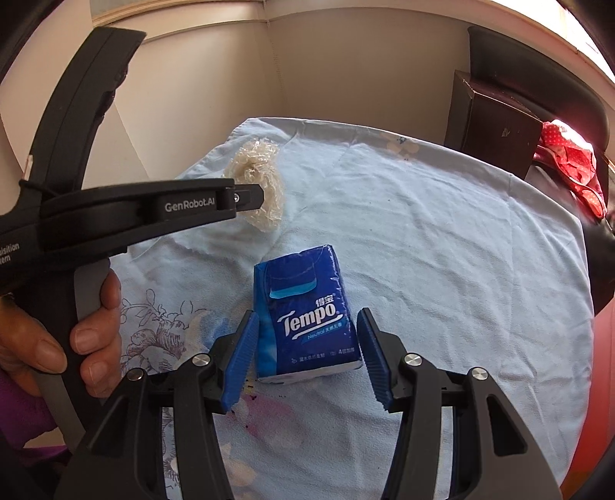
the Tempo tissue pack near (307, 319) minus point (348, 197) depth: -10 centimeters
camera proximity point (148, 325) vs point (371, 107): Point (148, 325)
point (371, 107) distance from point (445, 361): 129 centimeters
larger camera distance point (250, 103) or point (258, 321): Point (250, 103)
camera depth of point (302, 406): 11 centimeters
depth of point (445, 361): 12 centimeters
